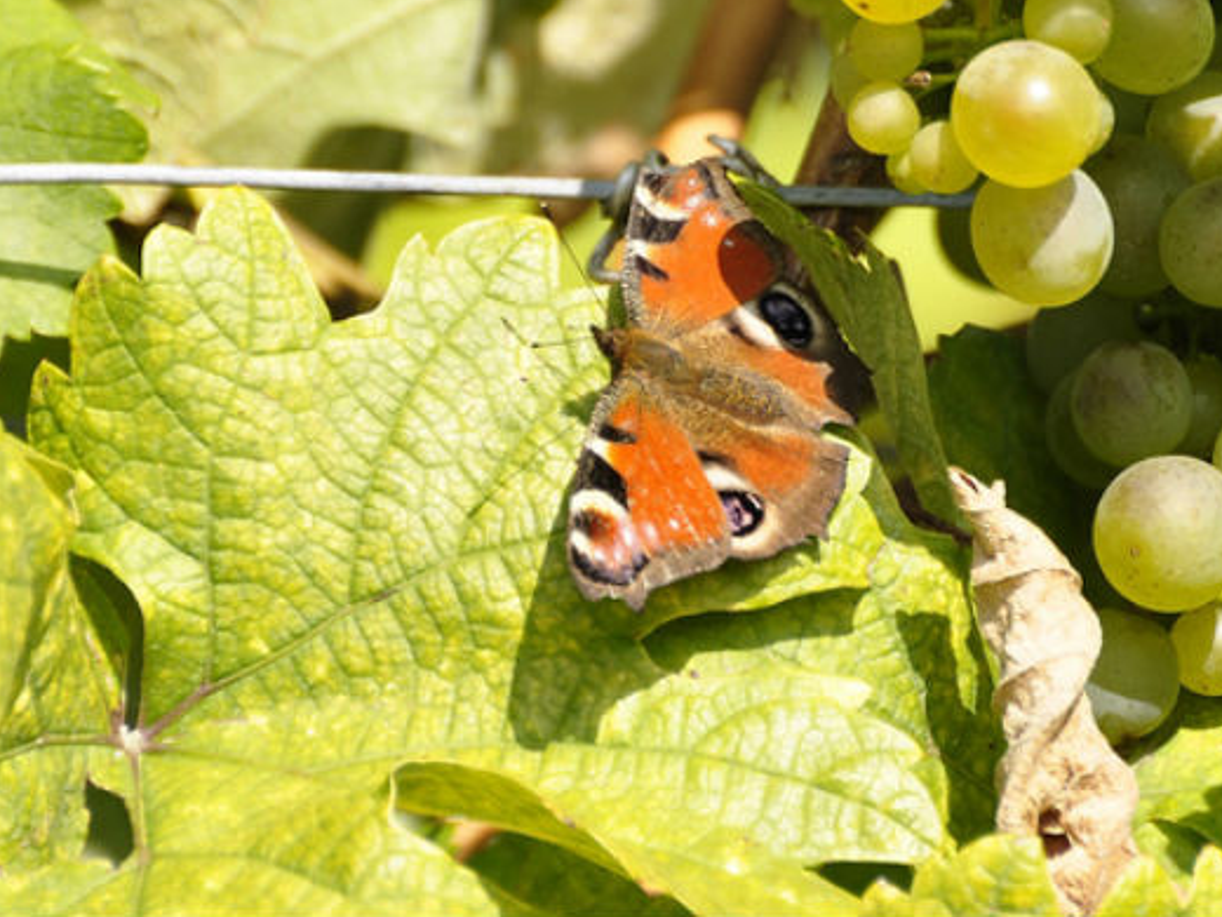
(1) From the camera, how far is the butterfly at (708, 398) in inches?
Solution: 13.4 in
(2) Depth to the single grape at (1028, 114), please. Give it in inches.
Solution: 12.8 in
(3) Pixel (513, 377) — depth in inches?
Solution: 13.7 in
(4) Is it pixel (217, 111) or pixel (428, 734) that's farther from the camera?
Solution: pixel (217, 111)
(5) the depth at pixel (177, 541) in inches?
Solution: 13.6 in
